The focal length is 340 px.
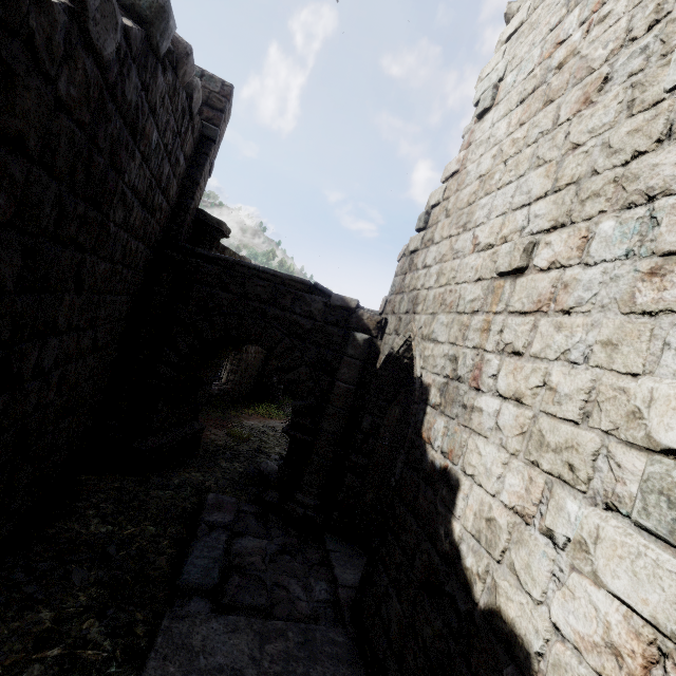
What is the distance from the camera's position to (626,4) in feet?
10.4

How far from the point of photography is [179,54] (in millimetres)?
4480

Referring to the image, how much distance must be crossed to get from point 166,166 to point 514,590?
22.9 feet

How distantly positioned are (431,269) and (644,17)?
3.31 metres

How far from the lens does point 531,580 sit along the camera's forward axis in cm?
236

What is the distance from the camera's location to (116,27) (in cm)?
270

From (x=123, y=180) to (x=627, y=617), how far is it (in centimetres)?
576

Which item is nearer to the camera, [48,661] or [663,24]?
[663,24]

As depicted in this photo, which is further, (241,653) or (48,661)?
(241,653)

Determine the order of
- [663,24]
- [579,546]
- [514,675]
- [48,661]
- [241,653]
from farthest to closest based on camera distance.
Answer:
[241,653] > [48,661] > [663,24] > [514,675] > [579,546]

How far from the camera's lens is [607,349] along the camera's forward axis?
2.34 metres

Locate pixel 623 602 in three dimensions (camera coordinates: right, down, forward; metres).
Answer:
(1.53, 1.42, 1.81)

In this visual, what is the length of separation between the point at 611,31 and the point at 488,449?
4183 millimetres

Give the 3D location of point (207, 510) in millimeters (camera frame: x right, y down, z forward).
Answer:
(-2298, 3042, 5953)

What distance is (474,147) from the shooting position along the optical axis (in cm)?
541

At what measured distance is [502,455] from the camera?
2945mm

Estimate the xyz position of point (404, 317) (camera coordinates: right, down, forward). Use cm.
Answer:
(119, -37, 607)

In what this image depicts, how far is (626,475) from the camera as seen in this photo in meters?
2.00

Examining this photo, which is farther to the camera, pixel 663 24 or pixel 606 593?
pixel 663 24

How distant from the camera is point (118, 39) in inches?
110

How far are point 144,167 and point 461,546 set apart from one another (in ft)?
19.2

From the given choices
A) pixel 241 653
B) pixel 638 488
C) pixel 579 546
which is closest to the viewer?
pixel 638 488

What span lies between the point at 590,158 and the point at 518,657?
3962 mm
